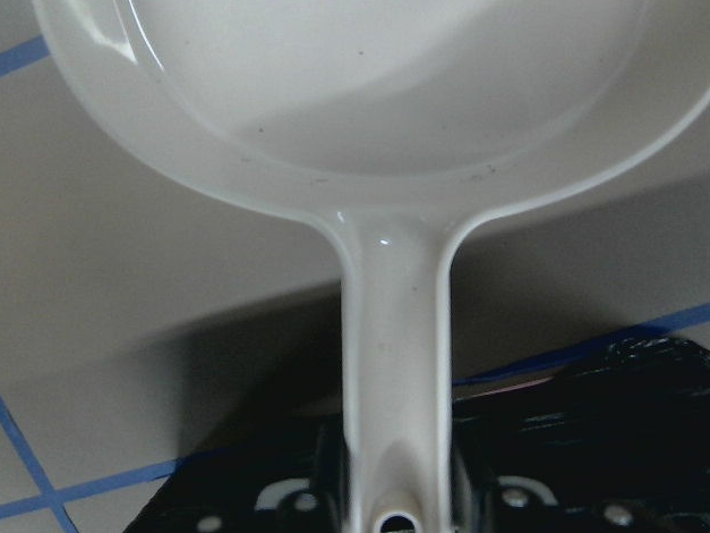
Estimate the distance from the camera to the surface at (427, 217). Tell me briefly. -> 0.151 metres, roughly.
Range to the surface at (76, 193)? Tell me briefly. -> 0.278 metres or so.
Give me the range from the camera to the surface at (467, 454). Tell me briefly. -> Somewhere near 0.136 metres.
what depth is the surface at (461, 127) at
Tell me briefly. -> Approximately 0.201 metres.
From where the camera is, is the surface at (374, 498) the more distant one compared to the surface at (177, 23)? -> No
What distance is the surface at (272, 160) from the camera at? Tell me briefly. -> It's roughly 0.207 metres from the lens.
Quick check: how far is the surface at (467, 454) from the surface at (177, 23)? Tell me briefly. -> Best guess: 0.180 metres.
